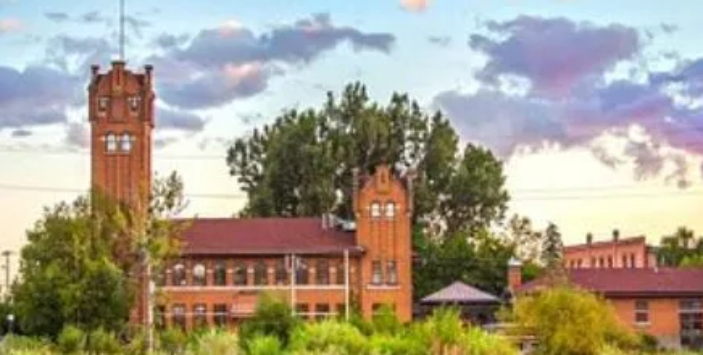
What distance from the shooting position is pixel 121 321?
6427 centimetres

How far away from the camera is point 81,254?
6453cm

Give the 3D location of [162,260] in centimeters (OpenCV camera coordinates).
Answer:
(-864, 379, 7172)

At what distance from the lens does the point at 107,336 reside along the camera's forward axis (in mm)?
58801

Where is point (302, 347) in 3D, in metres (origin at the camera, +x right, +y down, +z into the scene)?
(-1.68, 5.79, 53.54)

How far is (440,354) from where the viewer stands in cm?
5023

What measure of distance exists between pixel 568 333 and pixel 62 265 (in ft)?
74.7

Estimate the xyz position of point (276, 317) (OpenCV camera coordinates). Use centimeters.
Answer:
(-291, 540, 6097)

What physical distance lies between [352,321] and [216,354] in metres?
14.0

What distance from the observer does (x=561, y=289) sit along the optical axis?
5391 centimetres

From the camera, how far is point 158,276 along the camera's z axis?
73338mm

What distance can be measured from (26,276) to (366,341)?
19283mm

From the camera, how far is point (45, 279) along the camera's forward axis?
64020 mm

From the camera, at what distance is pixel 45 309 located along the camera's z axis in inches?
2514

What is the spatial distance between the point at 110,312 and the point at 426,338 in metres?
16.3

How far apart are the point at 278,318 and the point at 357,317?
1183cm

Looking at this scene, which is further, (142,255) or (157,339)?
(142,255)

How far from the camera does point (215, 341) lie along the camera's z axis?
53905 mm

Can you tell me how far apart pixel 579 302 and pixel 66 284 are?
22032mm
